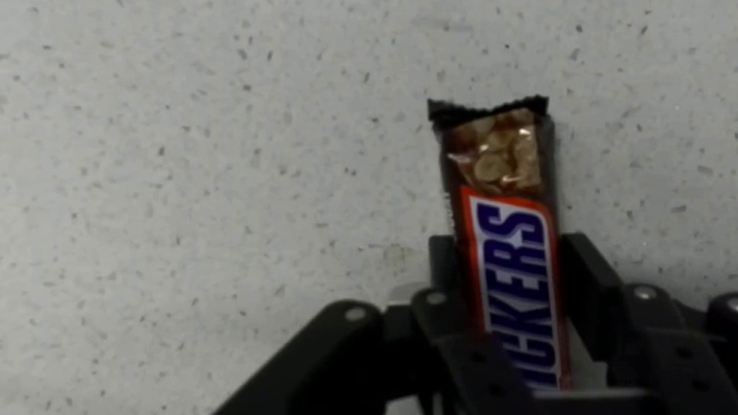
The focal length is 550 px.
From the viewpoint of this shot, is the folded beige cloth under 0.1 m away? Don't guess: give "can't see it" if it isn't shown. can't see it
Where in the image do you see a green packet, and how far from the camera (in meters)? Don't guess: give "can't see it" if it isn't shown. can't see it
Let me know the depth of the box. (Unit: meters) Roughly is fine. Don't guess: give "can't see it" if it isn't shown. can't see it
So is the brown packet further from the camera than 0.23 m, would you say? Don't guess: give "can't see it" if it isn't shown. no
